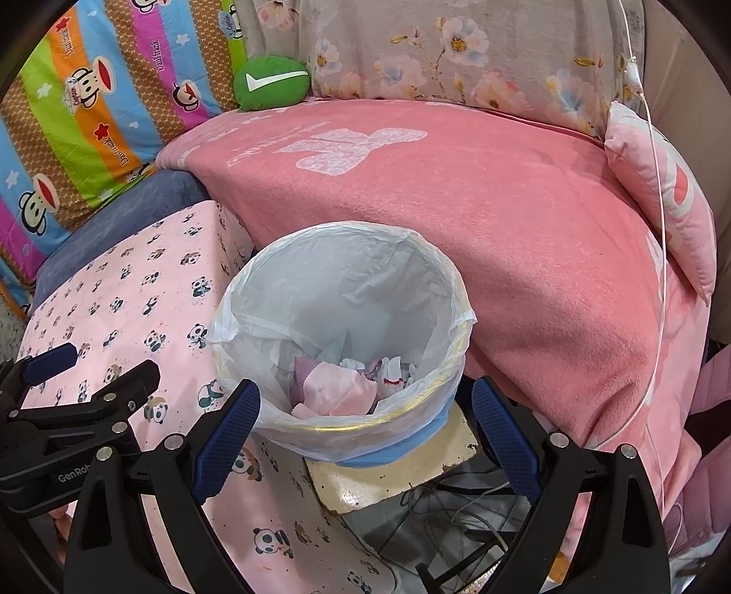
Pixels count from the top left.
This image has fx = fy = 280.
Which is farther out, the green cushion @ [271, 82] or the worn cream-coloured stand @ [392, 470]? green cushion
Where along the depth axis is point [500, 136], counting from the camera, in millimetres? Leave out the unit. 473
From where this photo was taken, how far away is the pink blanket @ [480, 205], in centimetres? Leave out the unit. 30.5
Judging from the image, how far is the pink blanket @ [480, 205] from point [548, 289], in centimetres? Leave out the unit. 13.4
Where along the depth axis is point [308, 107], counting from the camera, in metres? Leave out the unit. 0.803
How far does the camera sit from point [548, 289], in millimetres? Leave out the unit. 231
